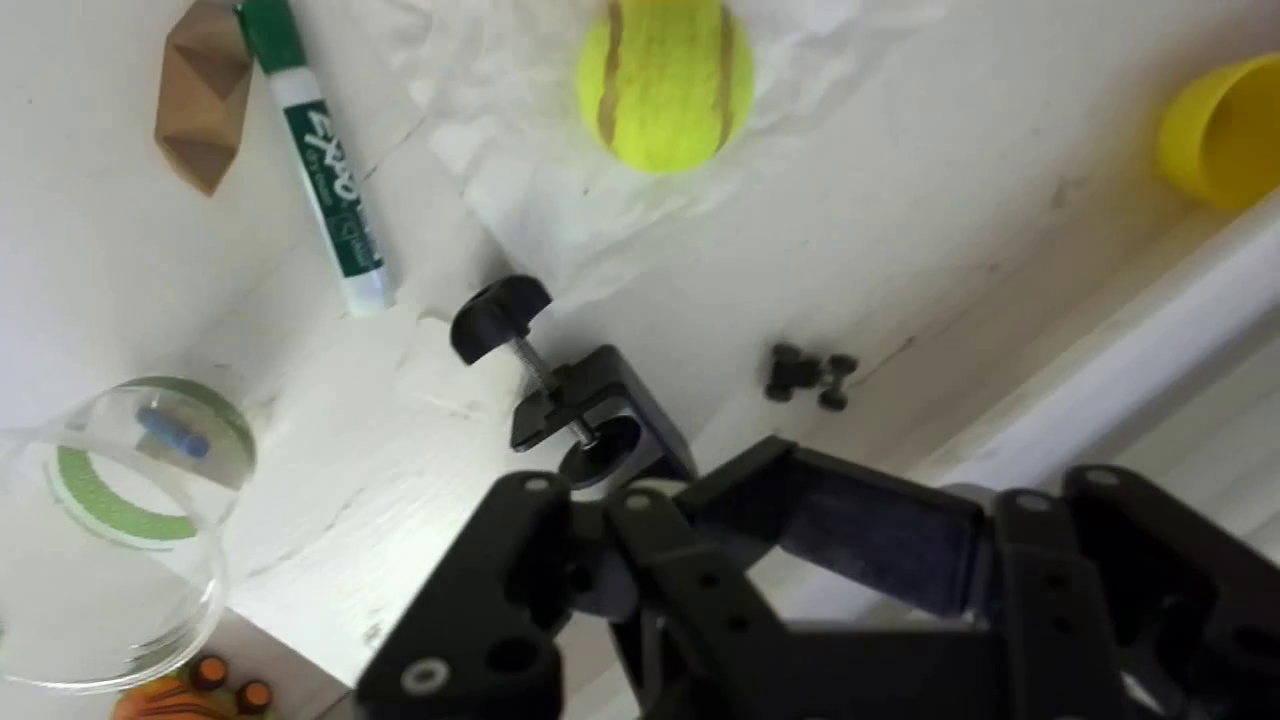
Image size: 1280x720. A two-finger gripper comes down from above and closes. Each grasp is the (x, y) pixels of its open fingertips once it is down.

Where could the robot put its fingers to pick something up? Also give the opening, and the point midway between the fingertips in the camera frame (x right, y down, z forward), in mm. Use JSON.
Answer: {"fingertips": [[801, 431], [831, 311]], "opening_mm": 61, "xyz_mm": [80, 3, 344]}

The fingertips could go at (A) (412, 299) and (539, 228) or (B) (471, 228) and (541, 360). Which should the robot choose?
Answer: B

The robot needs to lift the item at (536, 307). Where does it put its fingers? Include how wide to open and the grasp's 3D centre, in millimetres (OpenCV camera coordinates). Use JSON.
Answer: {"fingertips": [[468, 260], [525, 343]], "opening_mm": 42, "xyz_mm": [-61, -26, 302]}

